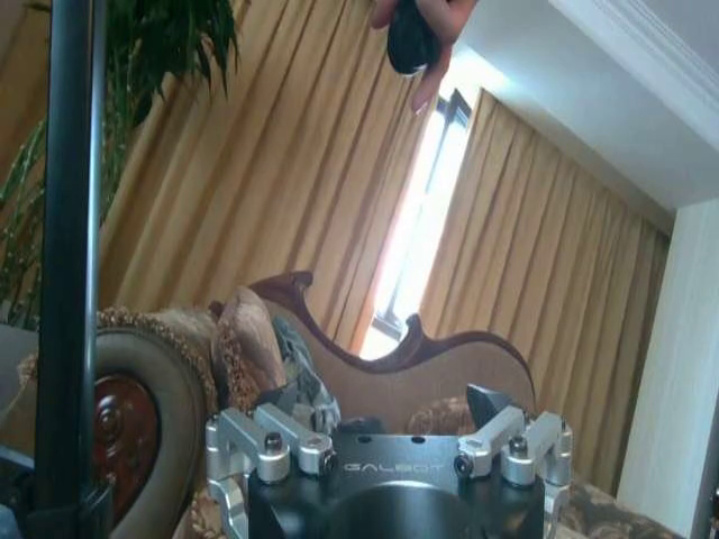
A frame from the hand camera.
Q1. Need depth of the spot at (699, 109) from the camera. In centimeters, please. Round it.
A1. 214 cm

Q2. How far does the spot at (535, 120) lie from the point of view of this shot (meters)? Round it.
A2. 2.78 m

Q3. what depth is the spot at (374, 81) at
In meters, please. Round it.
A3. 2.47 m

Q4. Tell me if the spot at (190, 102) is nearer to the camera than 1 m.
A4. no

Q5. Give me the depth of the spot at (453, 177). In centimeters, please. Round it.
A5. 265 cm

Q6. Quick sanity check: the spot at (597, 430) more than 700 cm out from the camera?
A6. no

